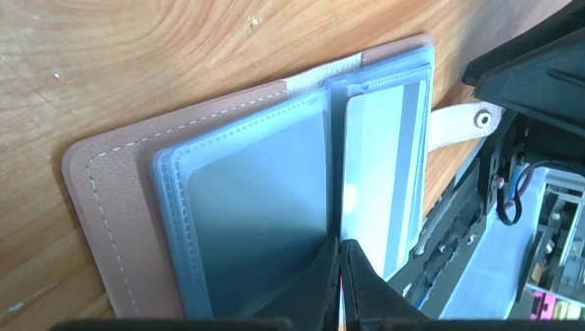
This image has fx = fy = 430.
Compute the depth of point (502, 289) in camera coordinates.
0.59 m
Which is closer: point (94, 322), point (152, 300)?
point (94, 322)
what is distance of point (512, 168) to the camera
0.35 m
Given 0.07 m, is point (213, 38) nearer the camera than that?
no
What's the 3D distance point (502, 289) to point (152, 300)?
0.62 m
what is distance of point (292, 130) to the camera
0.12 m
Estimate how far from the lens point (40, 137) is.
0.08 m
From point (512, 168), how far is point (292, 130)?
0.30 m
